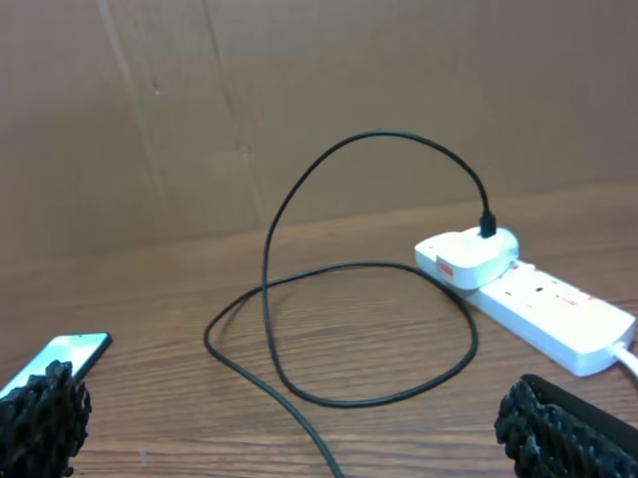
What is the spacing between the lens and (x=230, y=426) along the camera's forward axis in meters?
0.326

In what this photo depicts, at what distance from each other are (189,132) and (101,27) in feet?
0.569

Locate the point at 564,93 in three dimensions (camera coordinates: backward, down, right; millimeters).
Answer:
(-545, -182, 306)

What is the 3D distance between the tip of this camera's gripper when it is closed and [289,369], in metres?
0.289

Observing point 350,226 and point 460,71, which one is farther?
point 350,226

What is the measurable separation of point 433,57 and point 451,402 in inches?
16.40

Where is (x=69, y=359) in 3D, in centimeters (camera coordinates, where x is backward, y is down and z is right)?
(-42.7, 12.2, -25.3)

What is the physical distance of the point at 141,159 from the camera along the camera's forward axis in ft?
2.079

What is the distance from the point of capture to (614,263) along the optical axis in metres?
0.421

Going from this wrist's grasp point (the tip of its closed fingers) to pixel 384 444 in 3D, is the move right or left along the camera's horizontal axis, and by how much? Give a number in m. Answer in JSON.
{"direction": "right", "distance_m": 0.048}

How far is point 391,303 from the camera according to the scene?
1.412 feet

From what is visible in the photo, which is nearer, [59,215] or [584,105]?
[584,105]

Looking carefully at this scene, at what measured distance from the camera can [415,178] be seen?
0.608 metres

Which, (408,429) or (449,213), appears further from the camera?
(449,213)

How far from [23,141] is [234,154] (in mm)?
332

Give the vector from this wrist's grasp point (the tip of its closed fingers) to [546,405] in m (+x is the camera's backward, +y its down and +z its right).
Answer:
(0.011, -0.002, 0.047)

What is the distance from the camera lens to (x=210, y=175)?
0.635 metres

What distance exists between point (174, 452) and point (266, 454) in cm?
7.1

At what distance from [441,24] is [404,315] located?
0.358 m

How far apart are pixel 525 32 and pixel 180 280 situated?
0.524 meters

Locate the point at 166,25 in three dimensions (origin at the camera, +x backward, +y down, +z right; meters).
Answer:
(-0.552, -0.279, -0.199)

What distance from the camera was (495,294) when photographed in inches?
14.64

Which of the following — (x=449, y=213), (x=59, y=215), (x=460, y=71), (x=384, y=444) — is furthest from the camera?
(x=59, y=215)

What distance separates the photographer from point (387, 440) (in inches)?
11.51

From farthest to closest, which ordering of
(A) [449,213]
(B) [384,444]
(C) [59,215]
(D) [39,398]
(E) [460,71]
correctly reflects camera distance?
(C) [59,215]
(A) [449,213]
(E) [460,71]
(B) [384,444]
(D) [39,398]

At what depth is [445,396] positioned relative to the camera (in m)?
0.317

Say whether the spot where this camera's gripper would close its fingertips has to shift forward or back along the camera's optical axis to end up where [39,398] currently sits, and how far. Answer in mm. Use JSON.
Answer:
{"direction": "back", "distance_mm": 18}
